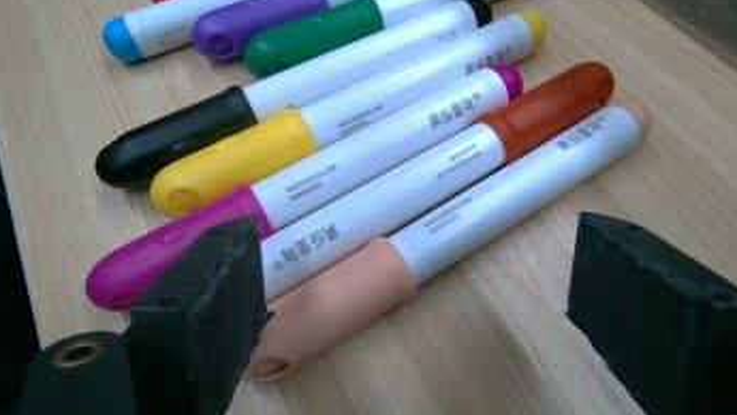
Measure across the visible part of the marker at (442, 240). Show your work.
True span ≈ 1.4 cm
Opposite edges: (426, 214), (454, 259)
Span in pixels = √((454 − 426)² + (259 − 214)²) = 53 px
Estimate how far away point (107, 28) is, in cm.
15.6
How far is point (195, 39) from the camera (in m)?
0.155
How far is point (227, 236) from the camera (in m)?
0.082
